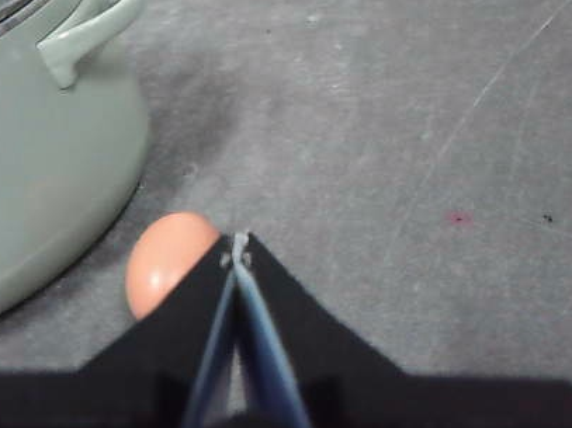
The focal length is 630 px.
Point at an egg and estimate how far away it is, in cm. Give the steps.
Location: (172, 246)
Edge pixels: (126, 295), (199, 215)
Size in pixels = √((199 − 126)² + (295 − 215)²) = 108 px
Real size ≈ 4.7 cm
Depth = focal length × real size / size in pixels = 630 × 4.7 / 108 = 27.4 cm
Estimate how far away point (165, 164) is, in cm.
39.9
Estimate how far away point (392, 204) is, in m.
0.312
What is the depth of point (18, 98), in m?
0.277
